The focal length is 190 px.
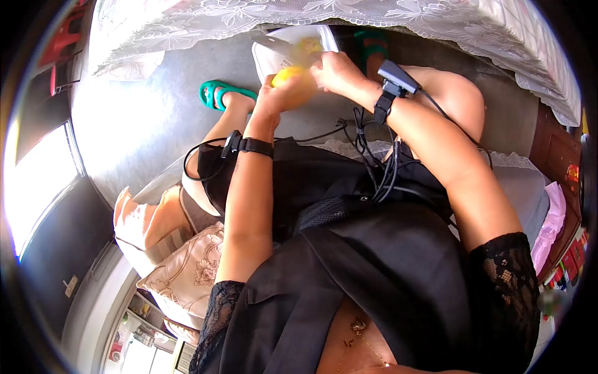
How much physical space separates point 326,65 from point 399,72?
5.23 inches

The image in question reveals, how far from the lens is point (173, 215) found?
1.488 ft

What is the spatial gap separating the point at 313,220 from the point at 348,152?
283 mm

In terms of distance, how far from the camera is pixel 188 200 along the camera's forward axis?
1.567ft

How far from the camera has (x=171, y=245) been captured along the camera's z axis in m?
0.446

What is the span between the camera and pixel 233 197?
1.063ft

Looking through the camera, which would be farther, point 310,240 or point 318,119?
point 318,119

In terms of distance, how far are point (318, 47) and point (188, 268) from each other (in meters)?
0.767

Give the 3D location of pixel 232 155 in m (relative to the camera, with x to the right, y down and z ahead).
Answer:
(-0.136, -0.057, 0.351)

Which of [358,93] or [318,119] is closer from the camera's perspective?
[358,93]

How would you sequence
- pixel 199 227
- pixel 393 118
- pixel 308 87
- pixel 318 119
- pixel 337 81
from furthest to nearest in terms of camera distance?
pixel 318 119
pixel 199 227
pixel 308 87
pixel 337 81
pixel 393 118

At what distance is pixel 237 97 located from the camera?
62.5 centimetres

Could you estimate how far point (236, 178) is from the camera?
33.4cm

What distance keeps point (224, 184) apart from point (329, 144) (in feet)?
1.065

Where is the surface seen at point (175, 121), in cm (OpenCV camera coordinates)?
(-66.4, -32.9, 79.7)

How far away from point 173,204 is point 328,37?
0.616 m

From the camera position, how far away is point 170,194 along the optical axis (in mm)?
437

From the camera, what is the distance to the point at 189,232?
21.14 inches

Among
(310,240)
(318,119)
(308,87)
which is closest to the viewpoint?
(310,240)

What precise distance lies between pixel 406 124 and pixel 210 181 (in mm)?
360

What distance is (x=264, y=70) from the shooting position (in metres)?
0.457

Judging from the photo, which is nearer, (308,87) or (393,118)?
(393,118)

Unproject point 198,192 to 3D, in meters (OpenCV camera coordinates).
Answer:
(-0.207, 0.014, 0.340)
